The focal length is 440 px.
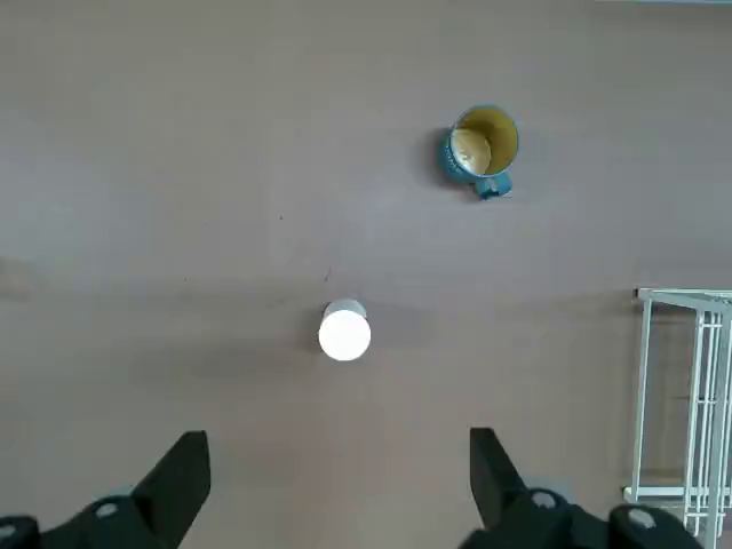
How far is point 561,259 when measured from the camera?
2.006 ft

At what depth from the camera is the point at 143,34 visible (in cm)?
56.6

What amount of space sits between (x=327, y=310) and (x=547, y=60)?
1.459 feet

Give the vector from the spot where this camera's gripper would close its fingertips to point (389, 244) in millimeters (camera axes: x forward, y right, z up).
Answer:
(445, 38, 98)

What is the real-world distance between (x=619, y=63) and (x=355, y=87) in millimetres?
358

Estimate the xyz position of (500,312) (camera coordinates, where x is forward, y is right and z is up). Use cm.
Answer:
(61.4, 18.4, -5.1)

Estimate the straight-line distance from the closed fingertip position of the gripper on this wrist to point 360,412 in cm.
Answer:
48.3

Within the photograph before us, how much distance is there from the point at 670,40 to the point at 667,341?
0.412m

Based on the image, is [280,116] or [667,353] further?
[667,353]

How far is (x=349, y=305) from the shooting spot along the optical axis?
54.1 cm

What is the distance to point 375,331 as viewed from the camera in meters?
0.610

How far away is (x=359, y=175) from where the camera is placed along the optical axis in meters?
0.592

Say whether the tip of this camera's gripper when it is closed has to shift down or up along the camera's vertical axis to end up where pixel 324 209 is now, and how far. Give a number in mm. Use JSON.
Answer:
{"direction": "up", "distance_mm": 144}

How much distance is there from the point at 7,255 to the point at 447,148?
590 mm

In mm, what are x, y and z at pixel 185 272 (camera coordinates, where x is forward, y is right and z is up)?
(593, -244, 5)

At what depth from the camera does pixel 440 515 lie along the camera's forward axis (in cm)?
63.5

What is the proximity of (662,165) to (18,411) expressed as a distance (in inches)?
37.19

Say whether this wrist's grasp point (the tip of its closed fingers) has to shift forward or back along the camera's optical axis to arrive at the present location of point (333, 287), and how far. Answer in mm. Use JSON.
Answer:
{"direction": "forward", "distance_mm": 448}

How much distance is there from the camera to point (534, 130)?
1.954 ft

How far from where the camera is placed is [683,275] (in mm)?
620

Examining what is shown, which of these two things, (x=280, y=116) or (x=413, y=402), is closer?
(x=280, y=116)

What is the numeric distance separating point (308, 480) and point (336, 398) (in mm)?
127

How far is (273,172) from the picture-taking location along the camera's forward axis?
58.7 cm

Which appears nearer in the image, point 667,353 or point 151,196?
point 151,196

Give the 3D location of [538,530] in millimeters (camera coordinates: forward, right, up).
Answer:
(88, 34, -51)
